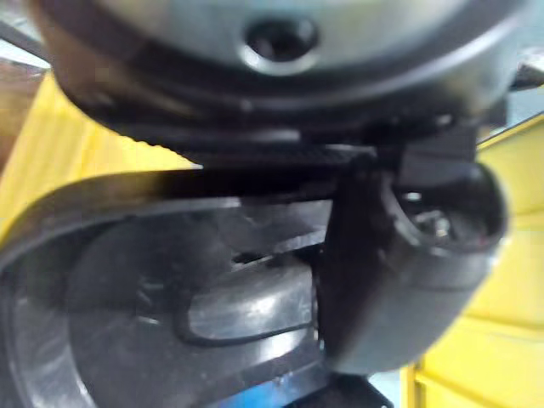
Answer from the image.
Q1. Is the spot at (474, 167) at less than 3.4 centimetres from the camera? Answer yes or no.
A1. No

Q2. Is the spot at (153, 293) at less than 7 centimetres from the camera? Answer yes or no.
A2. No

Q3. Is the spot at (342, 185) at less than 5 centimetres from the camera? Answer yes or no.
A3. No

Q4. Is the spot at (96, 329) at less than 20 centimetres from the camera? Answer yes or no.
A4. Yes

